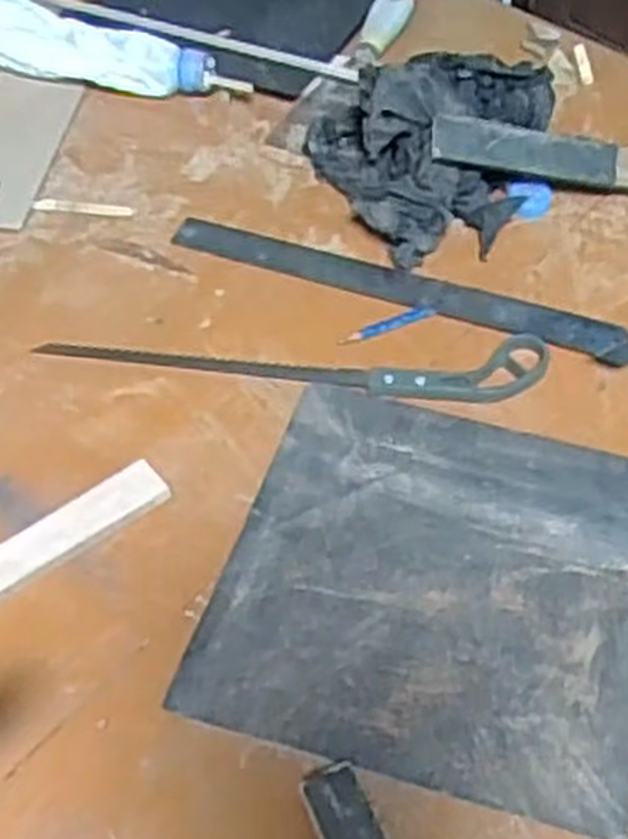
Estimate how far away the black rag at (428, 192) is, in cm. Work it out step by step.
Edges: (308, 128), (548, 128)
Physical size across the line of sight ≈ 17.3 cm
Size in pixels = 548 − 308 = 240 px
Focal length ≈ 1060 px
Depth = focal length × physical size / size in pixels = 1060 × 17.3 / 240 = 76.4 cm
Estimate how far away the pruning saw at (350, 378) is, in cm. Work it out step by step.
Edges: (31, 352), (546, 345)
Physical size across the line of sight ≈ 33.0 cm
Size in pixels = √((546 − 31)² + (352 − 345)²) = 515 px
Depth = focal length × physical size / size in pixels = 1060 × 33.0 / 515 = 67.9 cm
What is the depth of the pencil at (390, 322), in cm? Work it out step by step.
Edges: (344, 342), (432, 309)
Physical size across the line of sight ≈ 6.3 cm
Size in pixels = √((432 − 344)² + (342 − 309)²) = 94 px
Depth = focal length × physical size / size in pixels = 1060 × 6.3 / 94 = 71.0 cm
